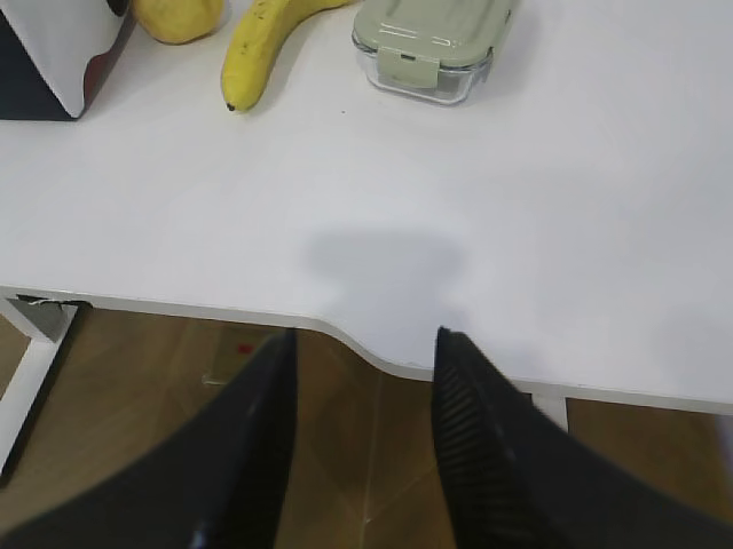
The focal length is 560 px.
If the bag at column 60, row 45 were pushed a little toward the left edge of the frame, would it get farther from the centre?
yes
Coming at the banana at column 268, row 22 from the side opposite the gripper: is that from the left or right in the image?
left
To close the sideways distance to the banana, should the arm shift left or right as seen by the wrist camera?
left
